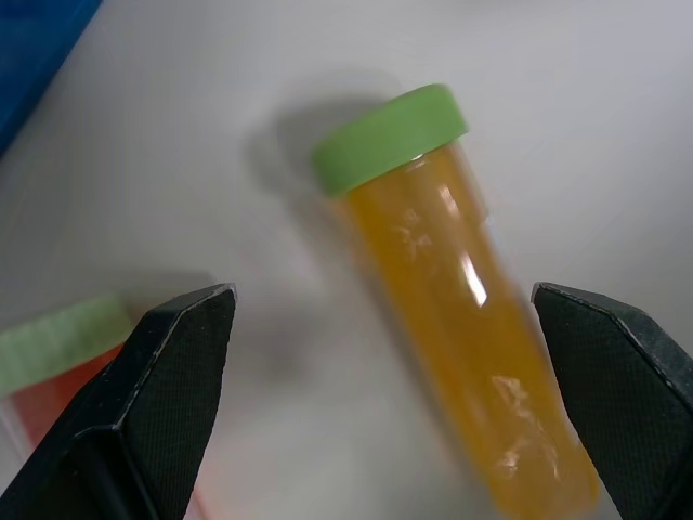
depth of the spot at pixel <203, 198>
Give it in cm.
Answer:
11.1 centimetres.
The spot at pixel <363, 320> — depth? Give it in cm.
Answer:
11.5 centimetres.
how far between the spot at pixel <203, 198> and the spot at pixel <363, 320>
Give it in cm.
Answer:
5.2 centimetres.
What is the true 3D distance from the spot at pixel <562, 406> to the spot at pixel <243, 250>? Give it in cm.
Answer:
8.7 centimetres.
